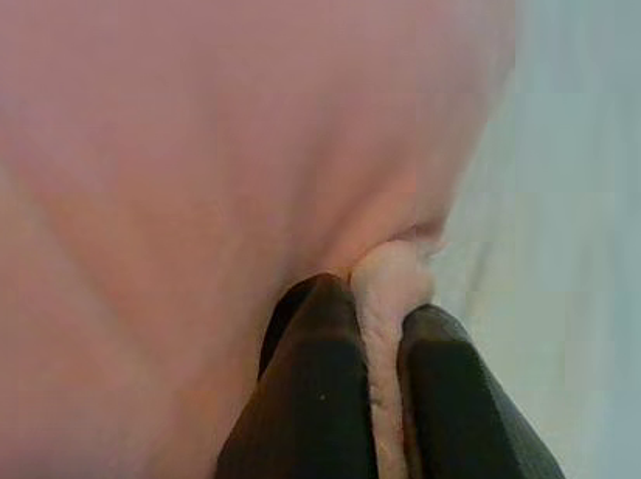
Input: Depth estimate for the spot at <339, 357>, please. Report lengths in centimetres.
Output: Around 6.6 cm
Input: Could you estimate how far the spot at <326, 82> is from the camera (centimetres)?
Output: Around 9.6 cm
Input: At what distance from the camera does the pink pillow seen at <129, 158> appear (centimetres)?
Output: Around 7.9 cm
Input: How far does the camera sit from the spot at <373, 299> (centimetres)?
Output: Around 7.8 cm
